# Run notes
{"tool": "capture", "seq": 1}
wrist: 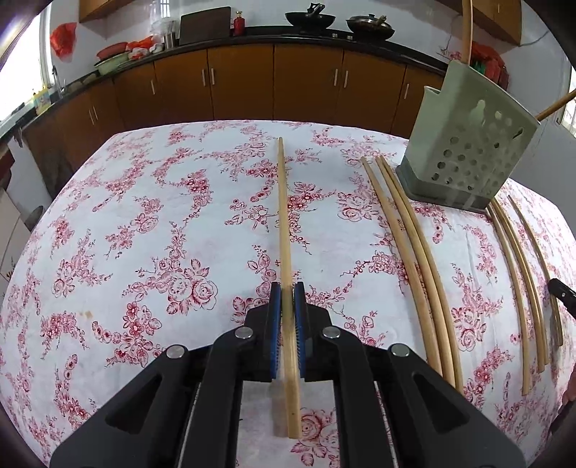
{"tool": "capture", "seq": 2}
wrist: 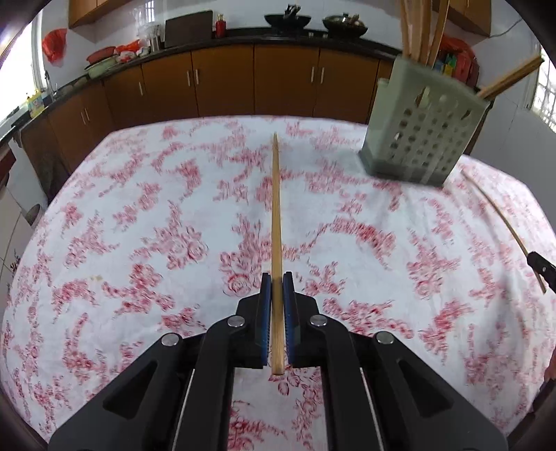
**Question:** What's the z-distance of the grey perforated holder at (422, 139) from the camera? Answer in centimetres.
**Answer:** 17.9cm.

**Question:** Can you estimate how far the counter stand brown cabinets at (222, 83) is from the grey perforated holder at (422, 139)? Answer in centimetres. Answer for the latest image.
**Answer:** 126.4cm.

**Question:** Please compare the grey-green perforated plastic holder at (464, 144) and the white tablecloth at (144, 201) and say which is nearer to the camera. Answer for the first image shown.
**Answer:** The grey-green perforated plastic holder.

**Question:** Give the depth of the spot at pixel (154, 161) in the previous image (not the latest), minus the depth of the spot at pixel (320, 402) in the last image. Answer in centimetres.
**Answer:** 12.4cm.

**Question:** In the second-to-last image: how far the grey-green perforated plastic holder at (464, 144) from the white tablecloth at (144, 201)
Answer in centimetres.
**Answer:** 29.2cm.

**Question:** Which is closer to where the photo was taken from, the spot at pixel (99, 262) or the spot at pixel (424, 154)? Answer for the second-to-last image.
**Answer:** The spot at pixel (99, 262).

